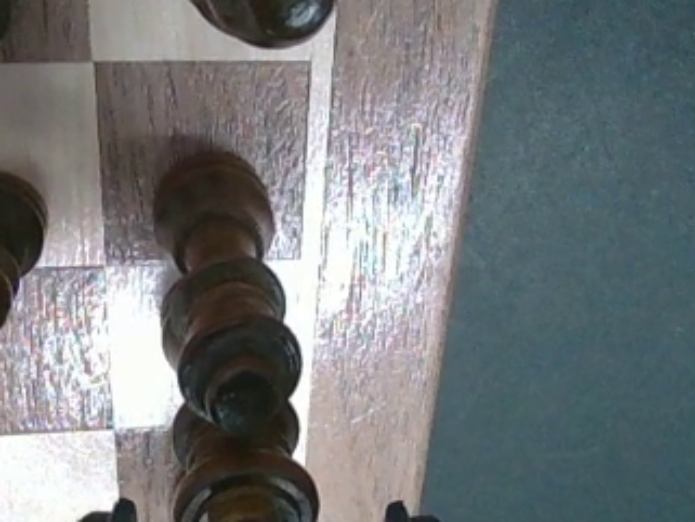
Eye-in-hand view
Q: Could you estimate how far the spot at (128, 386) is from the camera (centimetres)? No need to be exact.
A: 14 cm
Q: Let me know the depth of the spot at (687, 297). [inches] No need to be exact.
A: 7 in
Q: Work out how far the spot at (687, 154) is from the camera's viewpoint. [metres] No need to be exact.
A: 0.17 m
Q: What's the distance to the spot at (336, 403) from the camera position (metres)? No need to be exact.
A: 0.15 m
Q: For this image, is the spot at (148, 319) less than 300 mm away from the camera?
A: yes
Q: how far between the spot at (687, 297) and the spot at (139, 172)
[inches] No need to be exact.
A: 5 in
